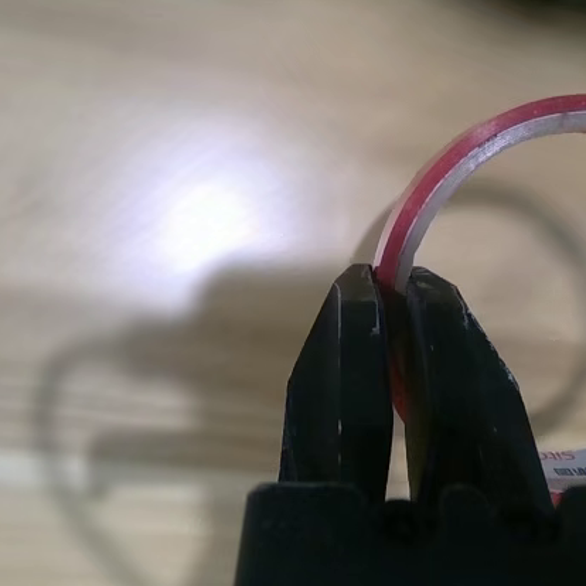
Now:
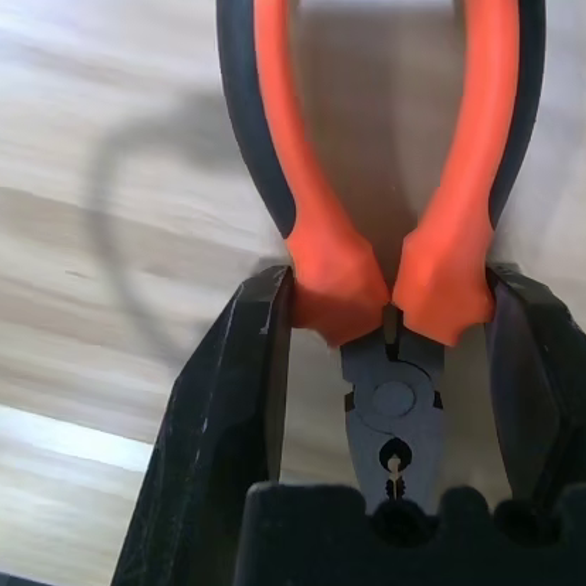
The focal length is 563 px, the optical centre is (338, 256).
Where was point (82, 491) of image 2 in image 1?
out of view
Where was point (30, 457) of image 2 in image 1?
out of view
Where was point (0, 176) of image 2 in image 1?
out of view
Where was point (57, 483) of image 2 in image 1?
out of view
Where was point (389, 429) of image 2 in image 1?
out of view
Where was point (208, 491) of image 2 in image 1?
on the gripper
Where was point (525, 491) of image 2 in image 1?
on the gripper
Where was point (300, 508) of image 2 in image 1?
on the gripper
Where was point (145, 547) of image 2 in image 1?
on the gripper
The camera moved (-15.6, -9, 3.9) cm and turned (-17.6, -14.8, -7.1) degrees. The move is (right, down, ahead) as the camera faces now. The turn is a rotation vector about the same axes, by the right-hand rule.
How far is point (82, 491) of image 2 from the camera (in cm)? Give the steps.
Same point in image 1: out of view, so can't triangulate
Depth ≈ 13.4 cm
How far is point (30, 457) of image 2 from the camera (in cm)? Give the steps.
Same point in image 1: out of view, so can't triangulate
Depth ≈ 13.3 cm
